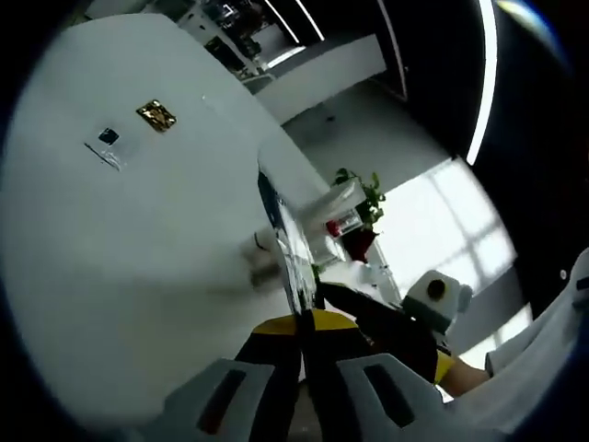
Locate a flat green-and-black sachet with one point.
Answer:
(281, 230)

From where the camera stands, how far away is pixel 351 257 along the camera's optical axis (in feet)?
3.61

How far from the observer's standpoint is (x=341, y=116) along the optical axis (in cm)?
312.8

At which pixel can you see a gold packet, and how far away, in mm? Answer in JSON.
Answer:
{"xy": [156, 115], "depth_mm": 213}

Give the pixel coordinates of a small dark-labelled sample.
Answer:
[109, 138]

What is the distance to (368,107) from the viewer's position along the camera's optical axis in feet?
9.74

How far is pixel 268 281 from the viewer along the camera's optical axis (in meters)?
0.26

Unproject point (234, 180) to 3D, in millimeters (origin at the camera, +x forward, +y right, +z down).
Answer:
(355, -123, -76)

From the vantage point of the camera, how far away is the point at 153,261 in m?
0.14

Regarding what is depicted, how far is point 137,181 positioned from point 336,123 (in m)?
3.52

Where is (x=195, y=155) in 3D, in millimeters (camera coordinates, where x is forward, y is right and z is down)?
(276, -169, -107)

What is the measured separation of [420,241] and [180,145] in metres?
2.55

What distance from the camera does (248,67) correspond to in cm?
177.8

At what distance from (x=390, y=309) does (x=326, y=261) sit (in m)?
0.10

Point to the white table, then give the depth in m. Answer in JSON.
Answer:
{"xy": [138, 239], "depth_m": 0.138}

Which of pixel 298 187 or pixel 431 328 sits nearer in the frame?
pixel 431 328

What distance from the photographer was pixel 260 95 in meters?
2.35

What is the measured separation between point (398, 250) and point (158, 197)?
98.65 inches

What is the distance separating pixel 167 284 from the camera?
0.482 ft

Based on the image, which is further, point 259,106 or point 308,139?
point 308,139
